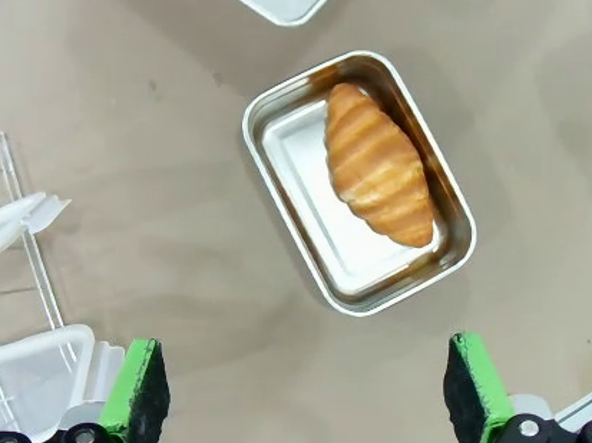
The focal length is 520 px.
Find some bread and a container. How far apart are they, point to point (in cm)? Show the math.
Bread: pixel (373, 159), depth ≈ 39.0 cm
Container: pixel (364, 271), depth ≈ 42.7 cm
Difference in the image plane ≈ 9.0 cm
Depth difference = 42.7 - 39.0 = 3.7 cm
Straight-line distance = √(difference in the image plane² + depth difference²) = √(9.0² + 3.7²) = 9.7 cm
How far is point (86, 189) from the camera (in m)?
0.435
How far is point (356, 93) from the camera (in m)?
0.407
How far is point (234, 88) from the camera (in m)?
0.441
